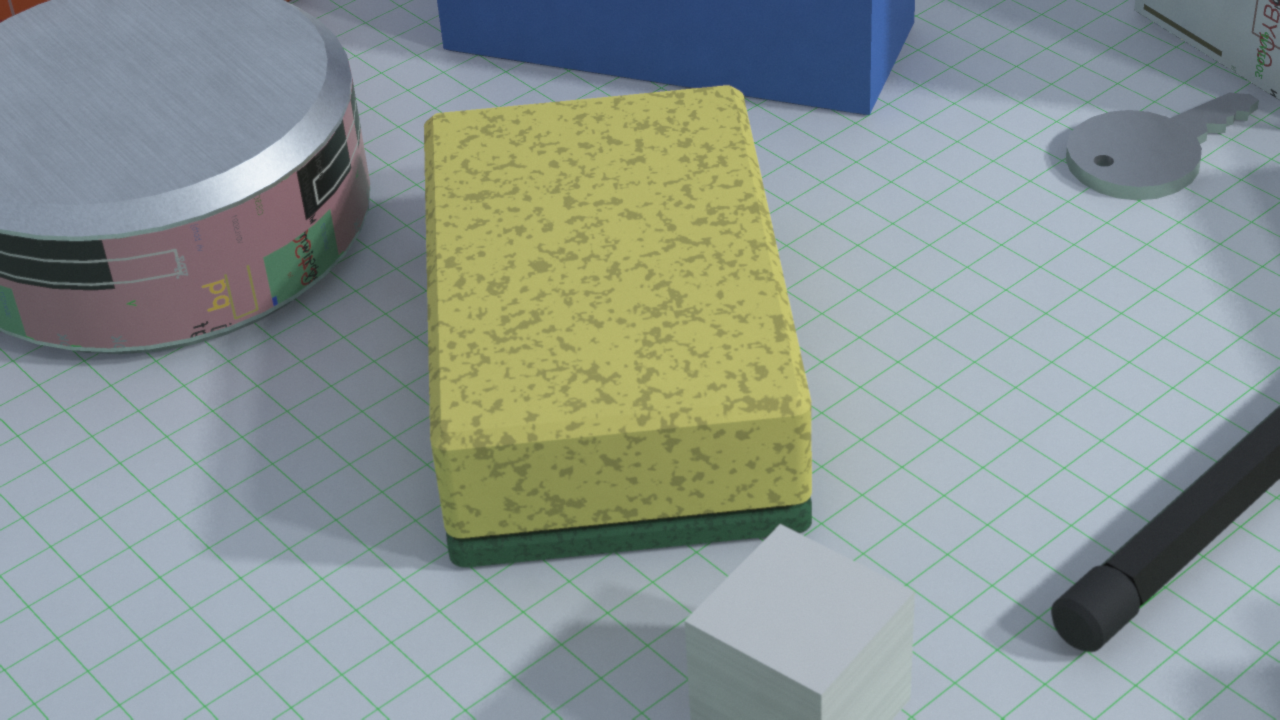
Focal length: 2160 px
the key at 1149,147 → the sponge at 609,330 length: 0.14 m.
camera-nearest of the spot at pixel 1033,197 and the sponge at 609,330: The sponge at 609,330.
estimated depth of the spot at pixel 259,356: 0.40 m.
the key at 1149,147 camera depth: 0.43 m.
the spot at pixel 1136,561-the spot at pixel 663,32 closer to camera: The spot at pixel 1136,561.
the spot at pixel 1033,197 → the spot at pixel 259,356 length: 0.15 m.
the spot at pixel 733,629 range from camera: 0.31 m.
